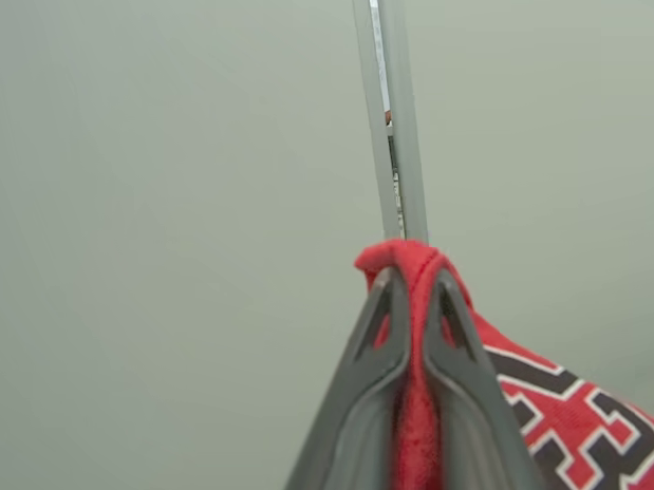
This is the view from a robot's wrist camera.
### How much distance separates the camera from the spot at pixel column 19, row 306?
621 mm

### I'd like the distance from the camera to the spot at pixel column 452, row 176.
849 mm

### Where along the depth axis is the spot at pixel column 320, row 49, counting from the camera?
755 mm

